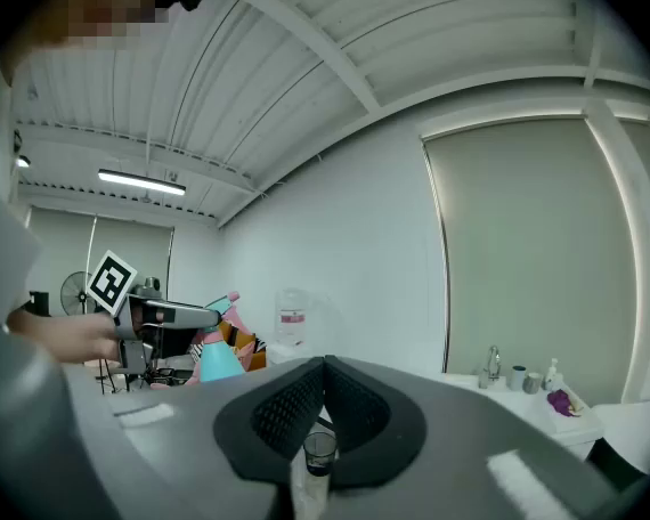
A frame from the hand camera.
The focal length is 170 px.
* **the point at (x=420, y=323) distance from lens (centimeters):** 57.4
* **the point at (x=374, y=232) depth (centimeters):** 72.4
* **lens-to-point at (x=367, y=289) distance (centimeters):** 72.5
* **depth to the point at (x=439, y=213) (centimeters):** 55.7
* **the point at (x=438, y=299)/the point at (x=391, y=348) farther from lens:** point at (x=391, y=348)
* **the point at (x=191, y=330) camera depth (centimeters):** 20.6
